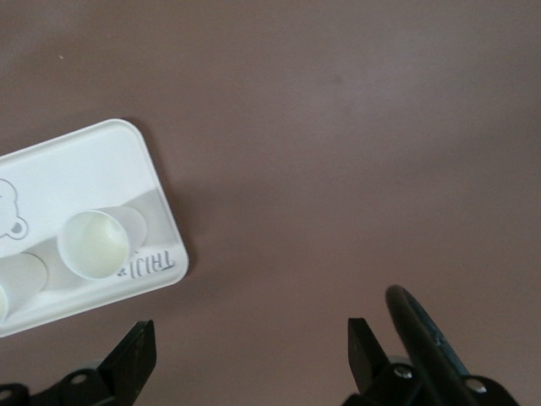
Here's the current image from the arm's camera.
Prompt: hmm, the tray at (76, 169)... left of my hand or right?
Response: left

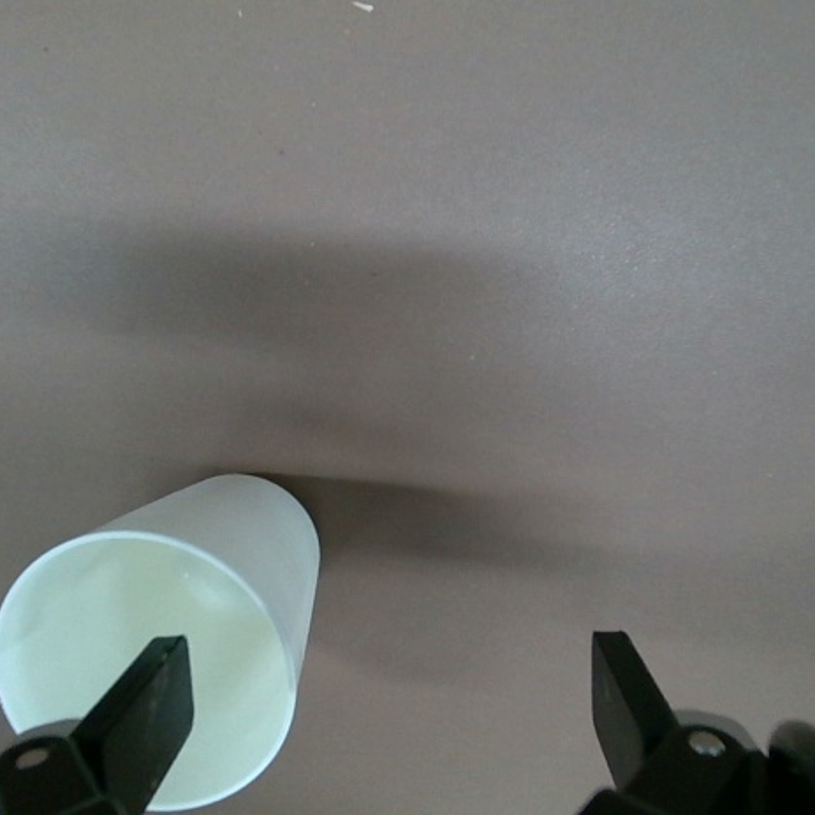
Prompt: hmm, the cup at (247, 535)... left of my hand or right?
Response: left

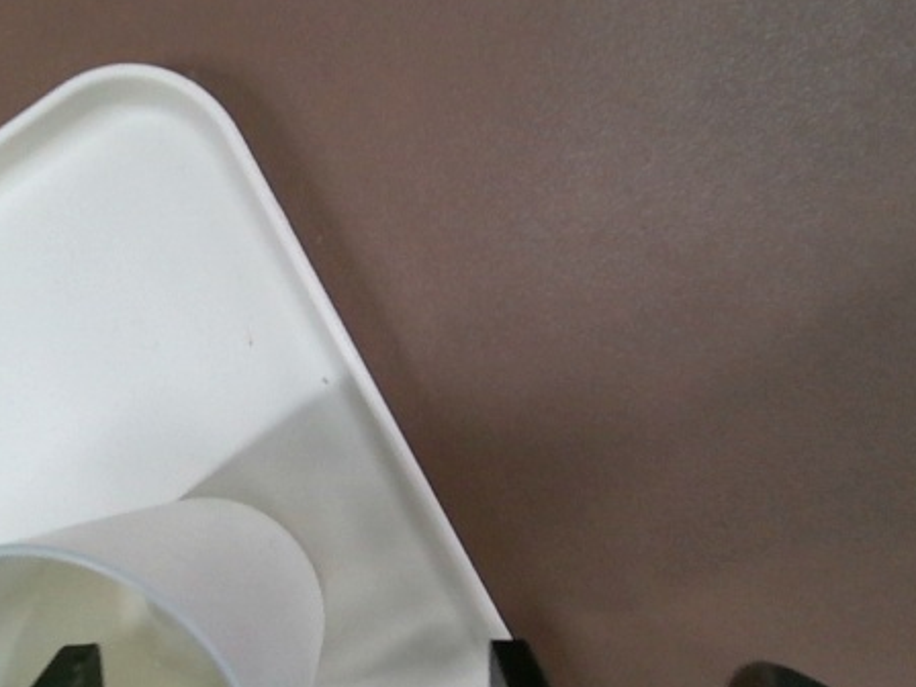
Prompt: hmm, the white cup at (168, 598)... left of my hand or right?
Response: left

